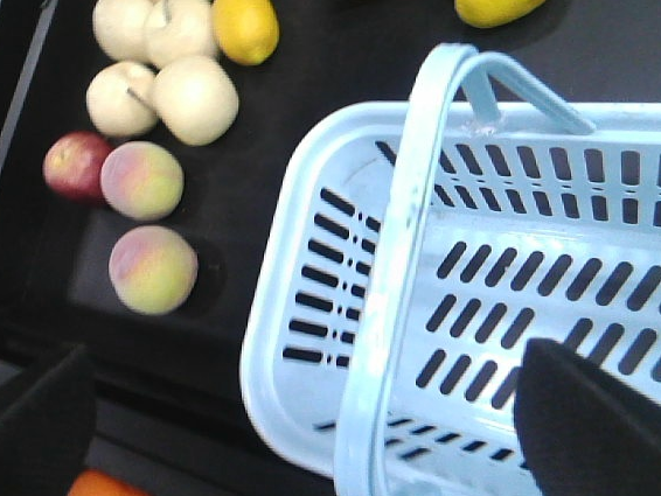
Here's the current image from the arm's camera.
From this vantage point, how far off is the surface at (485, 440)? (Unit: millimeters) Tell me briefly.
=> The surface at (485, 440) has a depth from the camera of 386 mm.
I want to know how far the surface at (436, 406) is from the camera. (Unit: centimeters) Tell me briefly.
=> From the lens, the surface at (436, 406) is about 41.4 cm away.
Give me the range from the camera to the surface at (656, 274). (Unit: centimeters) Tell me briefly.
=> The camera is separated from the surface at (656, 274) by 37.3 cm.
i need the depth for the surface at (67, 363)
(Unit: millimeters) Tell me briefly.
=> In this image, the depth of the surface at (67, 363) is roughly 100 mm.
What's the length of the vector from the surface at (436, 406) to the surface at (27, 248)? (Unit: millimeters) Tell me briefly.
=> The real-world distance between the surface at (436, 406) and the surface at (27, 248) is approximately 493 mm.
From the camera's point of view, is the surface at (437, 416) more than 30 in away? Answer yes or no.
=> no
